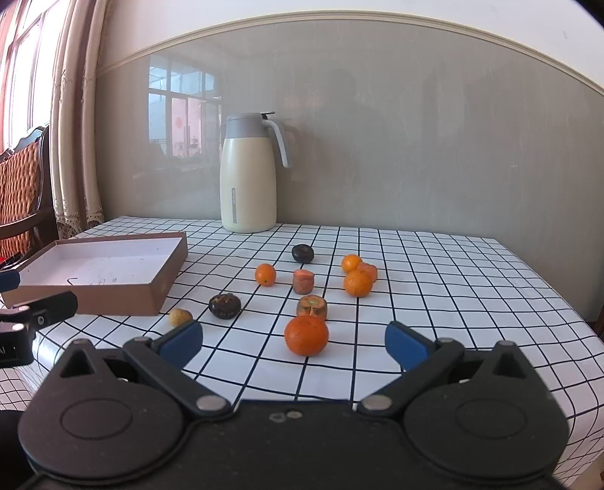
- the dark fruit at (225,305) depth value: 32.3 cm
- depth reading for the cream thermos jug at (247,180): 58.7 cm
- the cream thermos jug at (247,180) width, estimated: 12.8 cm
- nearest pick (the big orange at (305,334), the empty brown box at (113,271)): the big orange
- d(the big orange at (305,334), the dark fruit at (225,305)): 11.6 cm
